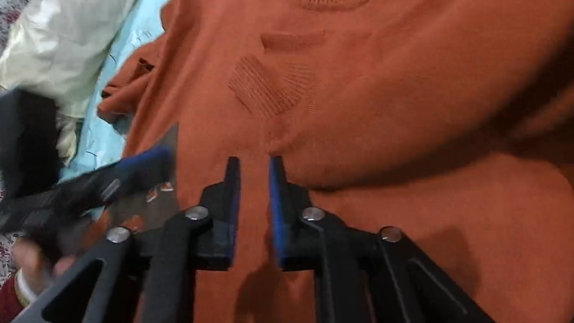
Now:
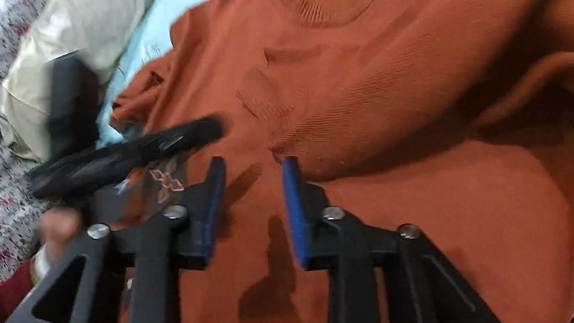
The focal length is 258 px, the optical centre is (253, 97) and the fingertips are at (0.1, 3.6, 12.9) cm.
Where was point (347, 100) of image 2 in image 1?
[358, 101]
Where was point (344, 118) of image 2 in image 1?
[353, 121]
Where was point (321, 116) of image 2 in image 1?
[327, 117]
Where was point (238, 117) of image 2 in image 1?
[232, 110]
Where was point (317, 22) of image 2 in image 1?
[322, 5]
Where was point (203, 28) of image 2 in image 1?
[196, 11]
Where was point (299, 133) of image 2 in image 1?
[301, 133]
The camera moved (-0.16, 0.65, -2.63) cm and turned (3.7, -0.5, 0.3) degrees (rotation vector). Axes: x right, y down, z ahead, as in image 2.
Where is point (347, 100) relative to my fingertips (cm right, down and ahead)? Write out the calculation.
Same point in image 1: (358, 101)
Lens distortion: too large to triangulate
Estimated depth ≈ 12.4 cm
Right of the camera ≈ 4.8 cm
Down from the camera ≈ 0.1 cm
From the fingertips = (right, down, depth) − fingertips = (4.8, 0.1, 12.4) − (0.1, 3.6, 12.9) = (4.7, -3.5, -0.5) cm
Between the fingers? no
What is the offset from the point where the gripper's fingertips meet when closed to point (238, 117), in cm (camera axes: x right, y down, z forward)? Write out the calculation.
Same point in image 1: (232, 110)
Lens distortion: small
Corrected for the turn = (232, 110) rotated by (-3.7, 0.5, -0.3) degrees = (234, 127)
Shift in y = 127 − 117 = 10 px
Pixels from centre = 127 − 97 = 30 px
Depth = (focal length × move down − pixels from centre × move ahead) / shift = (258 × 0.65 − 30 × (-2.63)) / 10 = (167.7 − (-78.9)) / 10 = 246.6 / 10 = 24.7 cm
Right of the camera = (x − centre x) × depth / focal length = (238 − 253) × 24.7 / 258 = -1.4 cm
Down from the camera = (y − centre y) × depth / focal length = (117 − 97) × 24.7 / 258 = 1.9 cm
From the fingertips = (right, down, depth) − fingertips = (-1.4, 1.9, 24.7) − (0.1, 3.6, 12.9) = (-1.5, -1.7, 11.8) cm
Between the fingers? no
